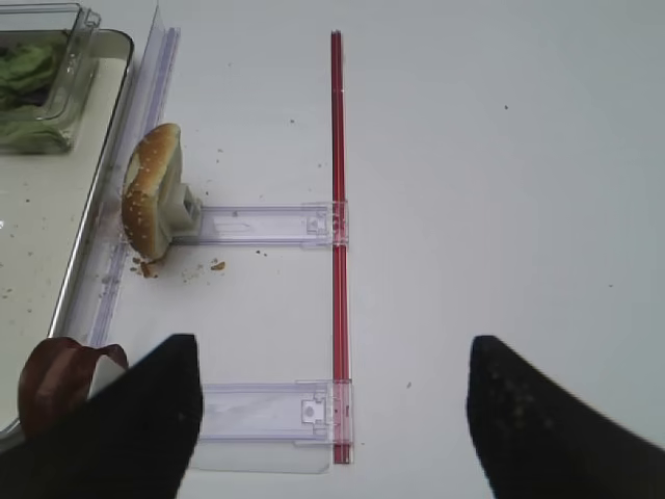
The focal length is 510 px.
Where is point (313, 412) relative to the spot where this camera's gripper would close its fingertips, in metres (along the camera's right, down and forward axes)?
(-0.014, 0.080, 0.204)

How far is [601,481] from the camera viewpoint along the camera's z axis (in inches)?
2.53

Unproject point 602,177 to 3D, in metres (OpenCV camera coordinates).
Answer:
(0.222, -0.047, 0.424)

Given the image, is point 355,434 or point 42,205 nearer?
point 355,434

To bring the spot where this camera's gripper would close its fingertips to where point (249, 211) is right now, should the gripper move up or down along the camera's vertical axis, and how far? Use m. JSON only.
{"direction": "up", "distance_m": 0.051}

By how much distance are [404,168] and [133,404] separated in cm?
36.3

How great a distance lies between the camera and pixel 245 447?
1.025ft

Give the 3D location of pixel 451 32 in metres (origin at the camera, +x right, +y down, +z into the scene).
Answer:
(0.118, -0.204, 0.519)

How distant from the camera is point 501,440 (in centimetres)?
9.8

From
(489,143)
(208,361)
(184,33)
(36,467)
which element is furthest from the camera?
(184,33)

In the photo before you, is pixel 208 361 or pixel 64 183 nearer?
pixel 208 361

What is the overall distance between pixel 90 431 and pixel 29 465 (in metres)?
0.010

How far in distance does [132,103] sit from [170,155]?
172 mm

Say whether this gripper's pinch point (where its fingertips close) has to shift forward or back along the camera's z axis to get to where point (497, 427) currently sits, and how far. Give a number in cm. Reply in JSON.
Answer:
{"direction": "back", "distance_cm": 1.9}

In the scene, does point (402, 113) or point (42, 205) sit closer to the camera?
point (42, 205)

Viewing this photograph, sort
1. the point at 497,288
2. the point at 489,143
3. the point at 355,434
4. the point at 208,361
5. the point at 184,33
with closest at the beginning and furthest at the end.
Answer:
the point at 355,434 → the point at 208,361 → the point at 497,288 → the point at 489,143 → the point at 184,33

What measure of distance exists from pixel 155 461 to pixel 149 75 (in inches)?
17.90

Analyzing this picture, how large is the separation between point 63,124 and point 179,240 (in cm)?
15.4

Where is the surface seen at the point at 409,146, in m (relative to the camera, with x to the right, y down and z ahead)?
(0.065, -0.076, 0.441)

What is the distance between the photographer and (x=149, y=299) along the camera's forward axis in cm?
36.3

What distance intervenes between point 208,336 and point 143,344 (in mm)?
43

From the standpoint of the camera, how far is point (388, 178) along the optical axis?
1.386 ft

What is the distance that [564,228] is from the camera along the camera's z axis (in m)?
0.398

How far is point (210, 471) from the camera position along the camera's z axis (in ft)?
1.002

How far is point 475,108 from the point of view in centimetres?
46.4

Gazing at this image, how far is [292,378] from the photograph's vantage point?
33.4 centimetres

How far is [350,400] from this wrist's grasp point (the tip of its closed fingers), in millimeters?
221
